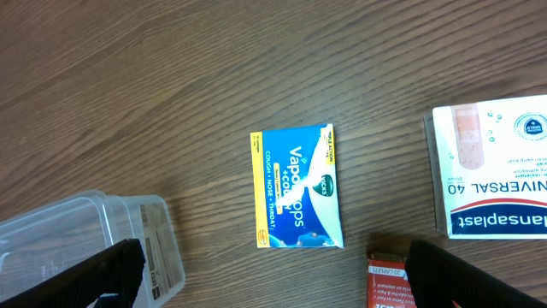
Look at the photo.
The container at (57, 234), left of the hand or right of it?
From what I can see, left.
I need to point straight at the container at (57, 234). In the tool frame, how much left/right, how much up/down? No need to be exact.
It's 29 centimeters left and 18 centimeters down in the gripper's frame.
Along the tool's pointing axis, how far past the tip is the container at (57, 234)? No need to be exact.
22 centimeters along the approach axis.
